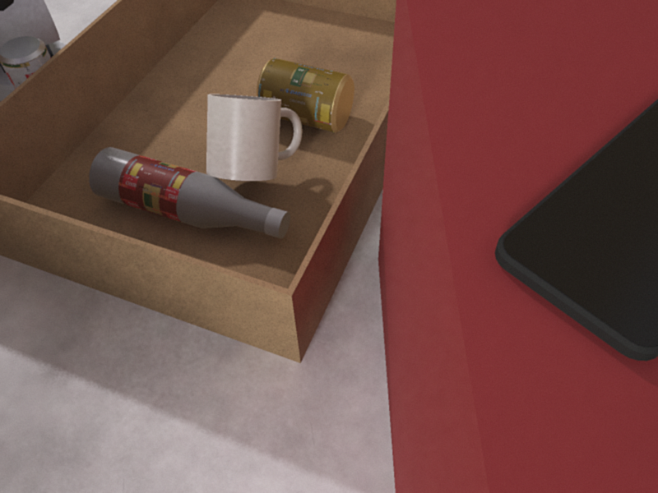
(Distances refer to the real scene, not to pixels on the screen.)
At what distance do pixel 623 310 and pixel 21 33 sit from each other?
803mm

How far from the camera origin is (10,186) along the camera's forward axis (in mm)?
679

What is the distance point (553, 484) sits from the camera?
0.180 metres

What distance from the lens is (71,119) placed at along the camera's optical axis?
29.20 inches

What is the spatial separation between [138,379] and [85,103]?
1.275ft

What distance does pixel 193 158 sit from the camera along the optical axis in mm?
748

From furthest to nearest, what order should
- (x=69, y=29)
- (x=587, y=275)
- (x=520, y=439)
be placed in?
(x=69, y=29) > (x=587, y=275) > (x=520, y=439)

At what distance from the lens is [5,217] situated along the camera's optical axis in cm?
57.7

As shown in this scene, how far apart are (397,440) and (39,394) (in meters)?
0.343

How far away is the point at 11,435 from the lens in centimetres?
53.4

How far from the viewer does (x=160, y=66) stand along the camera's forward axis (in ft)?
2.852

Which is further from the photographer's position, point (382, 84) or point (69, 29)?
point (69, 29)

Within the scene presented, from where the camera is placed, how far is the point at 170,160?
2.448ft

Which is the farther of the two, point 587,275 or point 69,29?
point 69,29

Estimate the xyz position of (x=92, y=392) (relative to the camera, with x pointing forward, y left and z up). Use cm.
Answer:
(55.8, 22.5, -13.9)

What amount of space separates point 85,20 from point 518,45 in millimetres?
852

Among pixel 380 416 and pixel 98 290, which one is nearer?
pixel 380 416

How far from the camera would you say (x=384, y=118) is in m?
0.611

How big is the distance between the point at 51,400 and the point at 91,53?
0.433 m

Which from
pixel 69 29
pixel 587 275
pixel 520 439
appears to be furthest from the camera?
pixel 69 29

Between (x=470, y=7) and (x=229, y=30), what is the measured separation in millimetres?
657

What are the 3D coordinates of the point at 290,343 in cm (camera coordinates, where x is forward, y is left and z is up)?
(54.6, 3.6, -9.1)

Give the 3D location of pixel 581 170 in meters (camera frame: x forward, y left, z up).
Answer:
(0.250, -0.108, 0.032)
